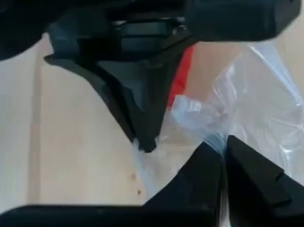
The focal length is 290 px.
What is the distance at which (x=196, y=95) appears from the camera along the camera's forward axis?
23.9cm

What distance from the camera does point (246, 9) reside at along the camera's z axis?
9.6cm

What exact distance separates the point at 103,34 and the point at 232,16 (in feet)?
0.257

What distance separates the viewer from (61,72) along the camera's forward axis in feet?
0.940

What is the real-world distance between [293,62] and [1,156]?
272 millimetres

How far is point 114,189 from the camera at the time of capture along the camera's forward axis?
0.804 feet

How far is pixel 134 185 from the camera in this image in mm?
240

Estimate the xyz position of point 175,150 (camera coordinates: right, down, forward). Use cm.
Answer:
(2.0, 3.0, 23.6)

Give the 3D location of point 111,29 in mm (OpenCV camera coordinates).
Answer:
(-21, -44, 155)

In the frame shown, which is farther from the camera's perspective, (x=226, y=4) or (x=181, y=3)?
(x=181, y=3)

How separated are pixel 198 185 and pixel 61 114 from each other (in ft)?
0.750

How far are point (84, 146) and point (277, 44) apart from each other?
18.5 cm

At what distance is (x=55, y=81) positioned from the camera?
0.286 m

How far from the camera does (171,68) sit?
174 mm

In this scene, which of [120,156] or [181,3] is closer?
[181,3]

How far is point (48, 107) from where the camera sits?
282 mm

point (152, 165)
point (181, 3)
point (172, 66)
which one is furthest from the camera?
point (152, 165)
